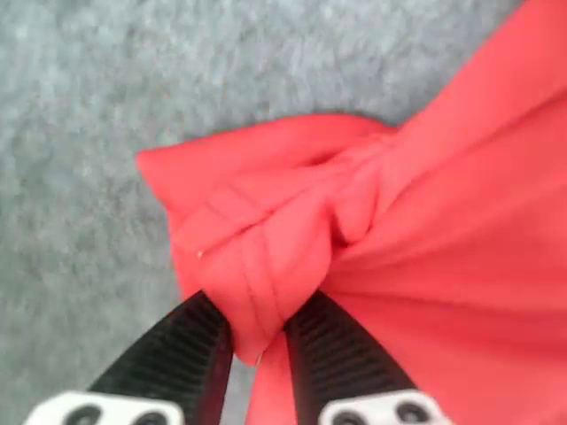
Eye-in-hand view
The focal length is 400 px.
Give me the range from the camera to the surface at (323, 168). 4.4 inches
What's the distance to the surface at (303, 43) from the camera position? 4.3 inches
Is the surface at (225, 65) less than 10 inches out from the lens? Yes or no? yes
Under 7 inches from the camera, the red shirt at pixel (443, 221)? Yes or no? yes
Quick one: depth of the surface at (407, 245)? 4.7 inches
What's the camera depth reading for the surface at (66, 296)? 5.6 inches
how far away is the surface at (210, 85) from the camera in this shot 4.5 inches
